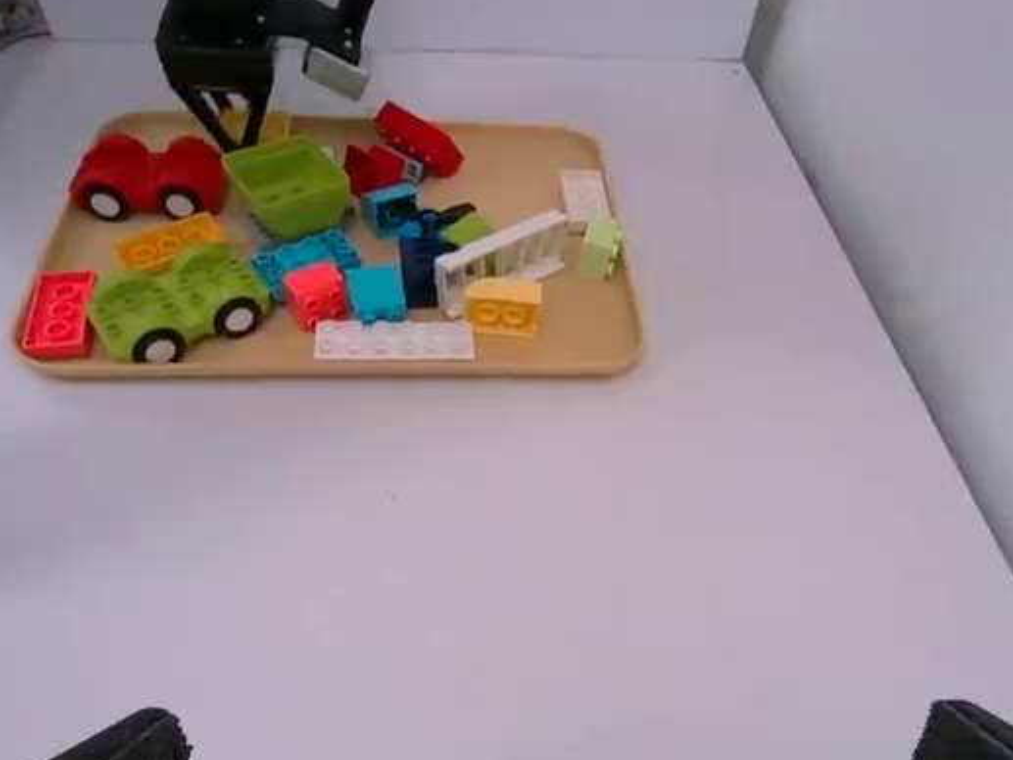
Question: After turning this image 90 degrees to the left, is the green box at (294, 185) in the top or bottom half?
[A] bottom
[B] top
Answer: [A] bottom

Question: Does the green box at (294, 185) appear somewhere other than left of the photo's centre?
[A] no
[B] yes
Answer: [A] no

